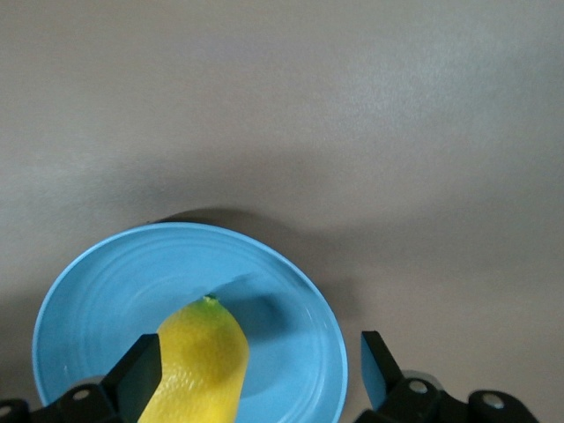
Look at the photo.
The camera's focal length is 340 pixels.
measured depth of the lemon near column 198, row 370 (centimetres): 17
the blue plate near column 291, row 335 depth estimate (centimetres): 22
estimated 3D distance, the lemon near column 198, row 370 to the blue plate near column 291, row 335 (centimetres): 7
